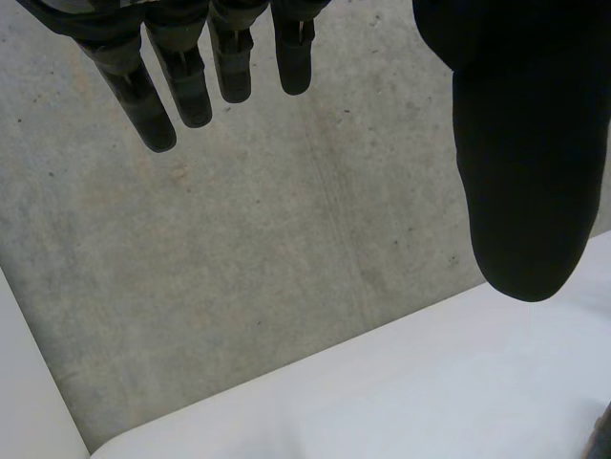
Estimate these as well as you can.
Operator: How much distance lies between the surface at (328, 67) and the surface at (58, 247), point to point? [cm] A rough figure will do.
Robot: 57
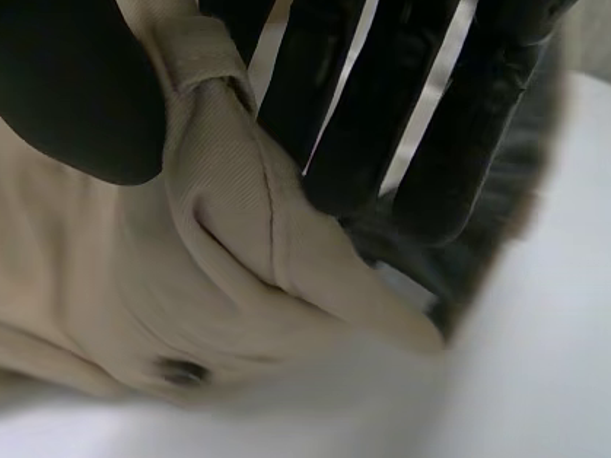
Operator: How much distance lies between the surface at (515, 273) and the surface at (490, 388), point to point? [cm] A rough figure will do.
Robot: 8
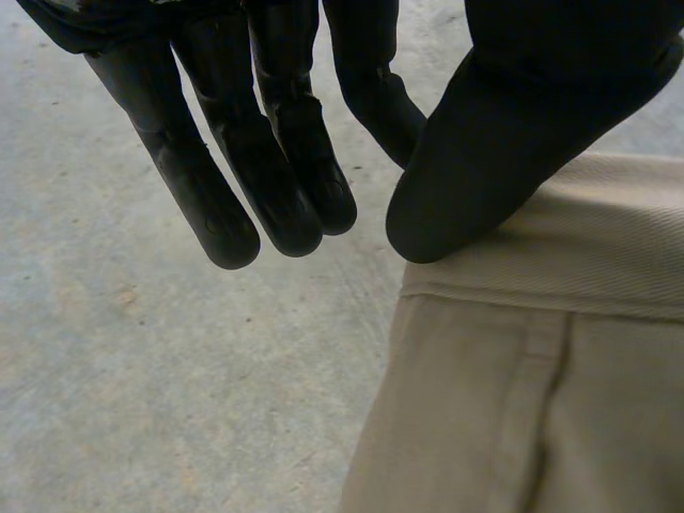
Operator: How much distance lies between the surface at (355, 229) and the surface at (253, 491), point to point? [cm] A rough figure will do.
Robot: 33
